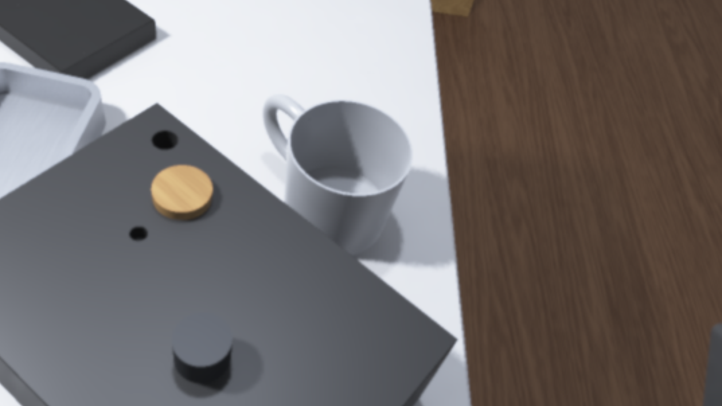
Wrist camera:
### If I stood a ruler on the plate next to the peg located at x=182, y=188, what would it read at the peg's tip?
7 mm

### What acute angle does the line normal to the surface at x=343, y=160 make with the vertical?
86°

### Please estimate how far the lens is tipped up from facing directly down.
38°

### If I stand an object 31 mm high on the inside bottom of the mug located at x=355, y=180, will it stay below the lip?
yes

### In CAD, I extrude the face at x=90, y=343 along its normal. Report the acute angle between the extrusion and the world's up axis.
0°

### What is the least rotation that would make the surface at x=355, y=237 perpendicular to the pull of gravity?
87°

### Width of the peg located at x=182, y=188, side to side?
30 mm

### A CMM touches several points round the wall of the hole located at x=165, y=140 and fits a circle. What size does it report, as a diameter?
14 mm

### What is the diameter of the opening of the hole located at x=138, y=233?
9 mm

